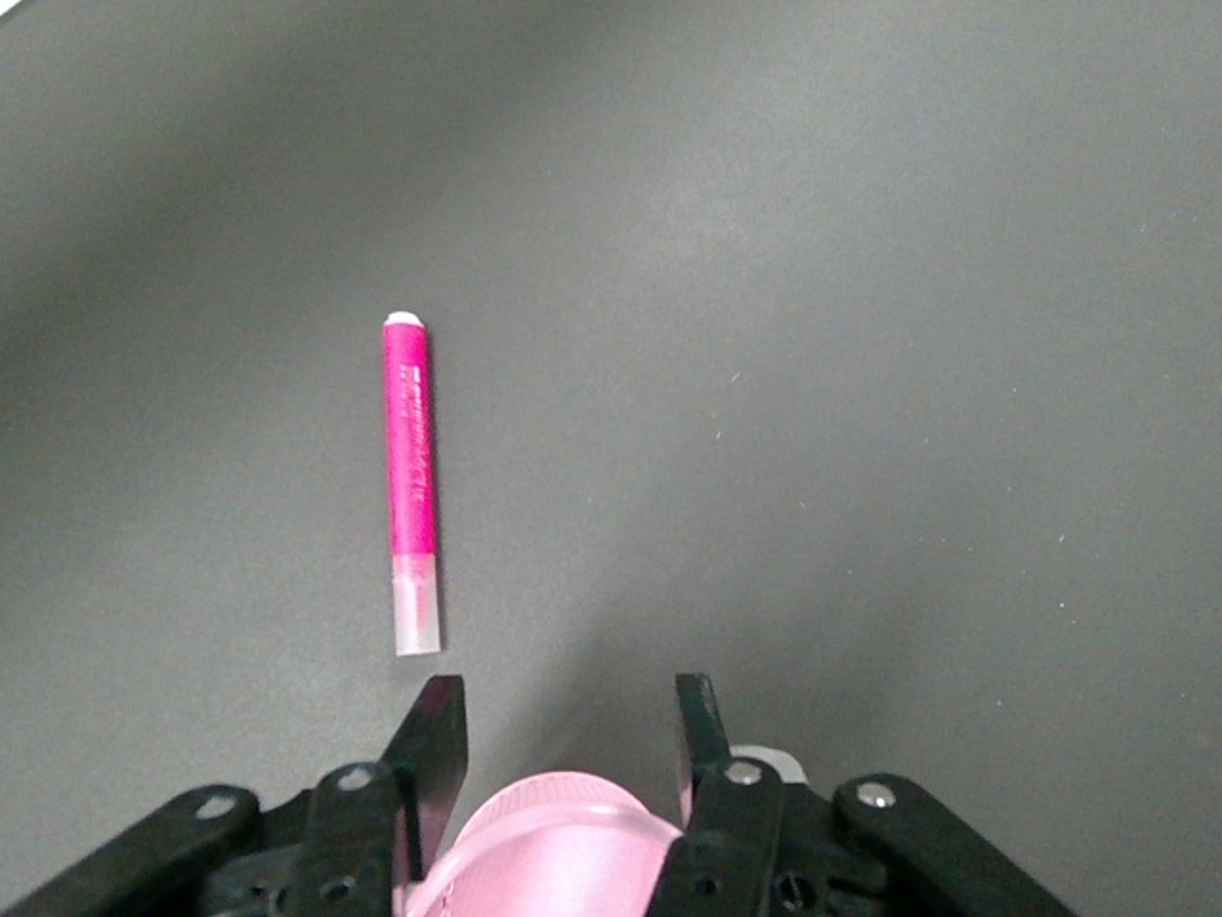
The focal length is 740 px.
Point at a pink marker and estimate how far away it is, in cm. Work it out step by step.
Location: (405, 344)
Endpoints: (402, 312), (417, 651)
Size in pixels = √((417 - 402)² + (651 - 312)²) = 339 px
True size ≈ 13.3 cm
Depth = focal length × true size / size in pixels = 740 × 13.3 / 339 = 29.0 cm
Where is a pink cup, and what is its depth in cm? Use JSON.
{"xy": [562, 845], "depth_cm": 18.2}
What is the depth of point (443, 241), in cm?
31.5
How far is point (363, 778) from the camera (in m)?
0.116
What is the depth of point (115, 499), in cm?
27.2
